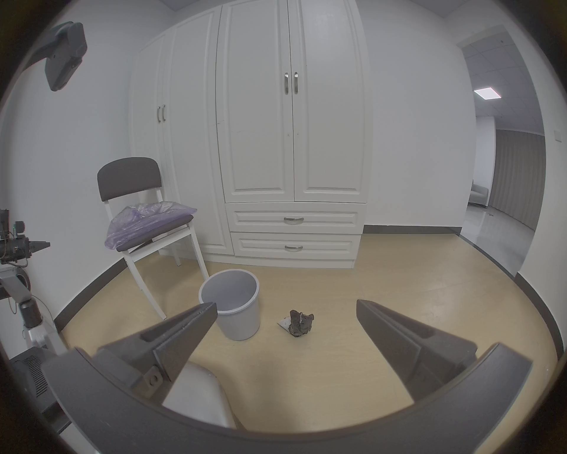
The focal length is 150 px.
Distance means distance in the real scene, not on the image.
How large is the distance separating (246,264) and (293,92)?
3.460ft

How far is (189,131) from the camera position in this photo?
694mm

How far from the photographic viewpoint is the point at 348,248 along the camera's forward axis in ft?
2.886

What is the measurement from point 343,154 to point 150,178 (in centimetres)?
110.5

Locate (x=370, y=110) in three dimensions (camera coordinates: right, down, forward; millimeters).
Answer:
(421, -564, 565)

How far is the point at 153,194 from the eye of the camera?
88.1 centimetres

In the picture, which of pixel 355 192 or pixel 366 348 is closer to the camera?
pixel 366 348

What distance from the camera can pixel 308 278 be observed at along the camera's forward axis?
2.933ft

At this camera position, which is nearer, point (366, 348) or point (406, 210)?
point (366, 348)

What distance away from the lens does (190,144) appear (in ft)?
2.377

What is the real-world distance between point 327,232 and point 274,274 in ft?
1.382

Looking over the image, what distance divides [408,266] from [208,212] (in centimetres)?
141.8

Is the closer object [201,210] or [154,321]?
[154,321]

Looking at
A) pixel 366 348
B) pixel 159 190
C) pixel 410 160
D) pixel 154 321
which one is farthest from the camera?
pixel 410 160

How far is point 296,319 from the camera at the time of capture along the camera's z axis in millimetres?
498

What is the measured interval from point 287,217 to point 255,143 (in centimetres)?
42.3

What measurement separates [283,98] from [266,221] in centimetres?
65.0

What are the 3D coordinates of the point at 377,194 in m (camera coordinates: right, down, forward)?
(0.870, -0.300, 1.263)

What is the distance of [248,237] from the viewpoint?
3.054ft

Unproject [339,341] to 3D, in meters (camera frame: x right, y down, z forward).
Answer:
(0.234, 0.471, 0.522)

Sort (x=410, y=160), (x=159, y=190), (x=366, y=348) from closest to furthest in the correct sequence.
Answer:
(x=366, y=348), (x=159, y=190), (x=410, y=160)

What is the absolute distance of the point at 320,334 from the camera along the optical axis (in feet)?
1.848

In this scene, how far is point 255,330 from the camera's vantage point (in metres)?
0.561
